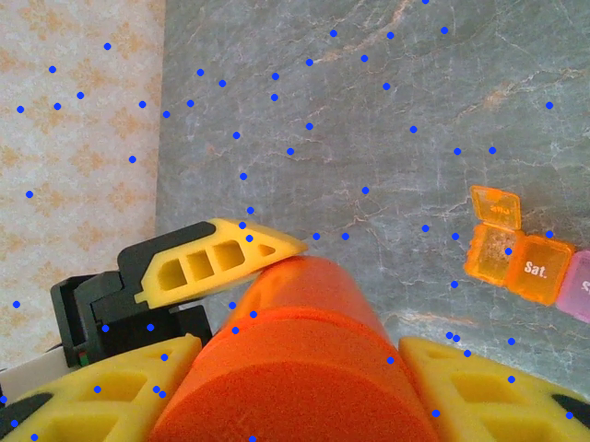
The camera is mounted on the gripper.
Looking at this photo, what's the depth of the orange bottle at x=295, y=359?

The depth is 5.6 cm.

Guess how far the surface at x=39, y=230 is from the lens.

Around 61.6 cm.

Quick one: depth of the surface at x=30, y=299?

That's 63.2 cm.

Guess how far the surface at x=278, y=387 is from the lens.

About 5.4 cm.

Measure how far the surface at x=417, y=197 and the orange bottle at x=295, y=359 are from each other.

Just about 26.9 cm.

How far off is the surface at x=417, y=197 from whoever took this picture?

The camera is 30.2 cm from the surface at x=417, y=197.

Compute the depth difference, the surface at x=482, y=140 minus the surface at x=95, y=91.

Roughly -35.9 cm.

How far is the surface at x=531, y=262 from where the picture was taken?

The camera is 22.6 cm from the surface at x=531, y=262.

